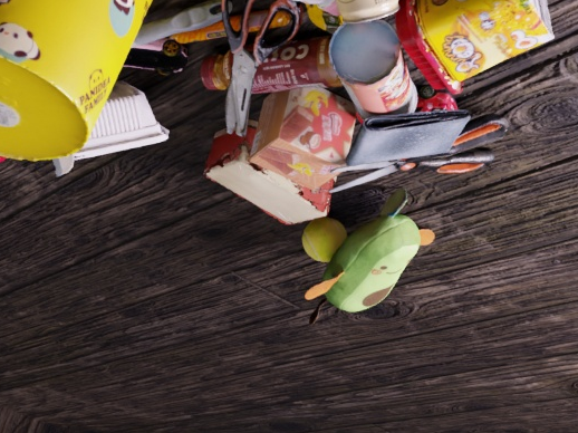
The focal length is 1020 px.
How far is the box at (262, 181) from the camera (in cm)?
135.5
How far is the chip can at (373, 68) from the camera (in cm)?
105.5
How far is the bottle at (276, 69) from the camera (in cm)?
115.6
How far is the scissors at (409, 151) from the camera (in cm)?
120.8
